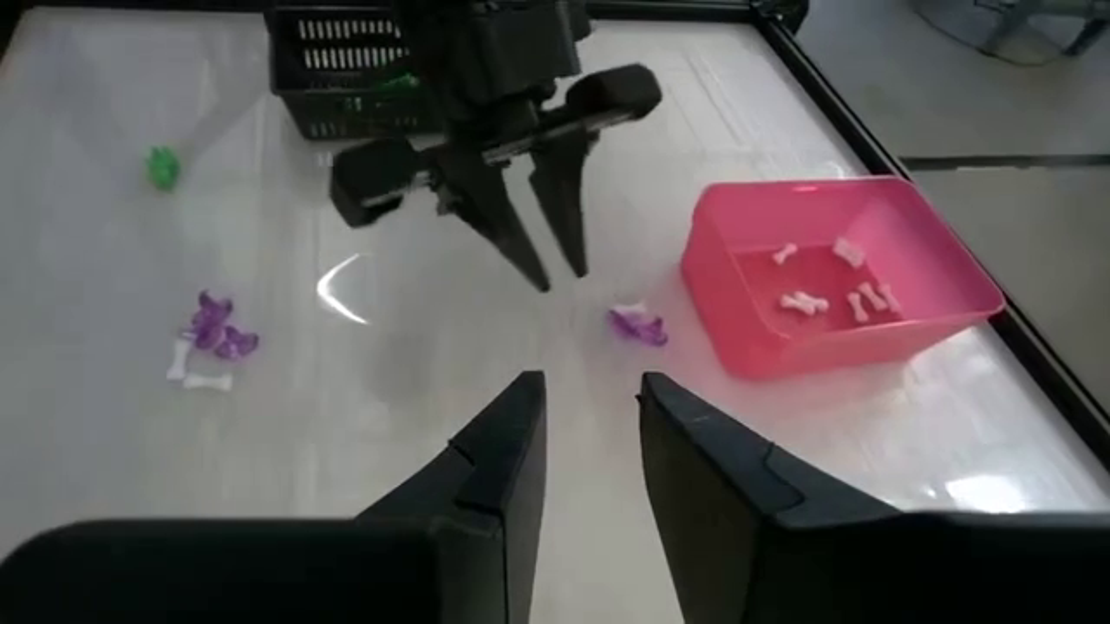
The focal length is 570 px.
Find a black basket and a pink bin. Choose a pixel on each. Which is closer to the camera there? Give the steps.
Black basket: at (330, 42), depth: about 46.5 cm
Pink bin: at (772, 344), depth: about 32.8 cm
Compare the depths: 32.8 < 46.5
Answer: pink bin
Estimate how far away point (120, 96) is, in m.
0.436
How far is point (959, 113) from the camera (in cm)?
222.8
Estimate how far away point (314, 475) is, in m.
0.297
